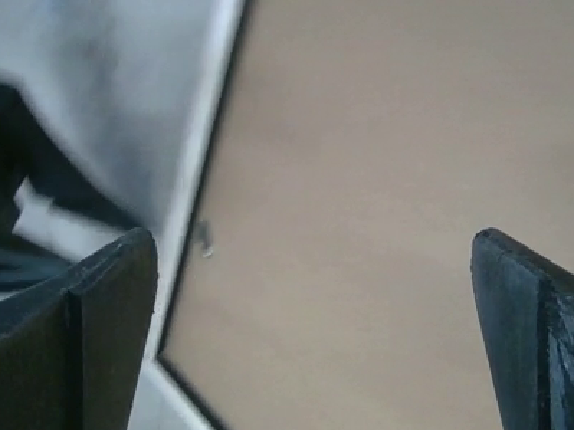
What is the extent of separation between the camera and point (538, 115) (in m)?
0.216

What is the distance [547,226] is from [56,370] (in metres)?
0.184

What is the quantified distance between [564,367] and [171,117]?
31.1cm

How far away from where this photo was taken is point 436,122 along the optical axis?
0.246 meters

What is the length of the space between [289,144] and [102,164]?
0.187 meters

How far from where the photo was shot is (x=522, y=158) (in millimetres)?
225

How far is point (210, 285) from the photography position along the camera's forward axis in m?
0.385

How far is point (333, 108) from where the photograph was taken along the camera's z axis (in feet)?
0.926

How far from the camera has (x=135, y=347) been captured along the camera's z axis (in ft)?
0.442

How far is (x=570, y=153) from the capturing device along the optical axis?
212mm

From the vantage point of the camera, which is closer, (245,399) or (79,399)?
(79,399)

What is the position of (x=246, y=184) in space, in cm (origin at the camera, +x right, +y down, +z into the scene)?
(-2.1, -1.7, 33.9)

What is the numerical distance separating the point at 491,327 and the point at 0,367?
0.311ft

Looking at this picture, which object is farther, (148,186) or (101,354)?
(148,186)

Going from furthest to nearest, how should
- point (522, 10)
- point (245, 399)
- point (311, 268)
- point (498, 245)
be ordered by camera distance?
point (245, 399) → point (311, 268) → point (522, 10) → point (498, 245)

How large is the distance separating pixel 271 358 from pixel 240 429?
0.066 meters

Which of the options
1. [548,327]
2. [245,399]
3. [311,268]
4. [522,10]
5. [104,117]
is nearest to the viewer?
[548,327]

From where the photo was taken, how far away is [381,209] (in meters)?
0.277

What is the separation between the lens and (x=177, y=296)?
1.351 feet

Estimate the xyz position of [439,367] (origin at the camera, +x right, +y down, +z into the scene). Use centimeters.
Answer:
(6.7, 6.6, 27.3)

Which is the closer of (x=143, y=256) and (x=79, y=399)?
(x=79, y=399)

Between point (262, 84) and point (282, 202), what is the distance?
0.061 metres

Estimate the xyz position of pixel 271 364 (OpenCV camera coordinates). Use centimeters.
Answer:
(-0.8, 8.4, 35.9)
